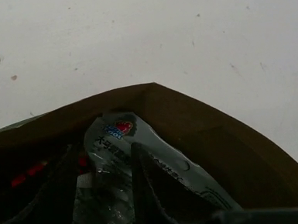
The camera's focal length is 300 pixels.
> Roughly how much farther back than the silver-grey packet near (115, 142) is pixel (28, 50)?
1: 19.4 centimeters
2: 13.6 centimeters
1
> how far away is pixel (214, 1) from the camera in this shot
1: 11.8 centimeters
2: 22.1 centimeters
3: 6.3 centimeters
4: 41.5 centimeters
4
> Pixel (20, 119) — depth?
1: 20.0 centimeters
2: 32.7 centimeters
3: 87.4 centimeters
4: 53.5 centimeters
2
> Is it pixel (235, 70) or pixel (0, 100) that's farther from the camera?
1: pixel (235, 70)
2: pixel (0, 100)
1
> Tell me the distance between the camera and pixel (154, 197).
1: 14.7 centimeters
2: 4.9 centimeters
3: 8.5 centimeters
3
